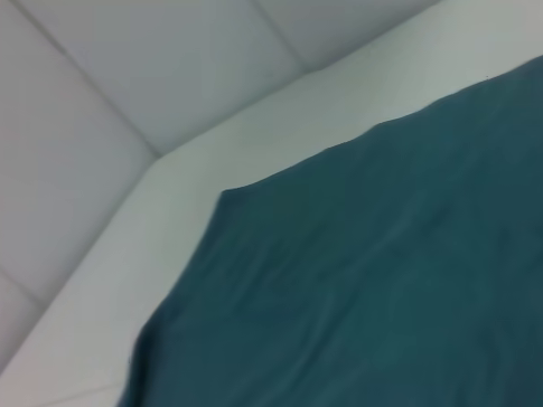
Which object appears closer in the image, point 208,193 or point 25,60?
point 208,193

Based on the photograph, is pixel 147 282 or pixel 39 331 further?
pixel 39 331

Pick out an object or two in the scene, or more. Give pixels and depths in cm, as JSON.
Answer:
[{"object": "table", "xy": [195, 168], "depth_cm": 109.7}]

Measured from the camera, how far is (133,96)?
4.075ft

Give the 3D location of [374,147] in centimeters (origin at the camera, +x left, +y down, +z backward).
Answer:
(-10.7, -5.9, -70.2)

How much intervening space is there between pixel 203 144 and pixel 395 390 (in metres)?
0.813

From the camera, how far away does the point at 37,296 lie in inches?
42.51

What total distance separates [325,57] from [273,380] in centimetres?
64.3

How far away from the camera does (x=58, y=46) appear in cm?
122.0

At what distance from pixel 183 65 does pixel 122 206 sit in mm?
275

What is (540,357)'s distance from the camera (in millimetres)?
365

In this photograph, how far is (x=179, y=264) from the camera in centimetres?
82.3

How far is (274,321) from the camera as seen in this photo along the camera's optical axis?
57.1 cm

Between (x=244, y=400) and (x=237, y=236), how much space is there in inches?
10.57

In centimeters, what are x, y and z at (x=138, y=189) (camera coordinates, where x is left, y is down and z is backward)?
(24.2, -2.5, -123.8)

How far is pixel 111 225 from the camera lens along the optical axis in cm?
116.6

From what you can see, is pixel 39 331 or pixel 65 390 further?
pixel 39 331

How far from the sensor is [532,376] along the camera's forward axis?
35.9 cm
